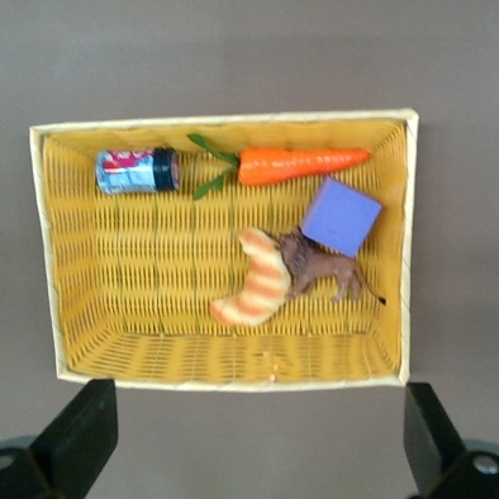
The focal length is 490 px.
The gripper must shift which way to line up with the orange carrot at x=299, y=164, left or right?
(A) left
(B) right
Answer: B
In the approach direction, what's the distance between the fingertips and the rectangular yellow wicker basket at x=55, y=290?
(A) 35 centimetres
(B) 58 centimetres
Answer: A
Q: lateral offset of the rectangular yellow wicker basket at x=55, y=290 from the end effector's fingertips.
(A) left: 24 centimetres
(B) right: 24 centimetres
Answer: A
Gripper-frame vertical error to the orange carrot at x=299, y=164?
(A) down: 7 centimetres
(B) up: 7 centimetres
Answer: B
If we only count the gripper's forward direction, how far is the orange carrot at x=299, y=164 from the fingertips?
(A) 37 centimetres
(B) 70 centimetres
Answer: A
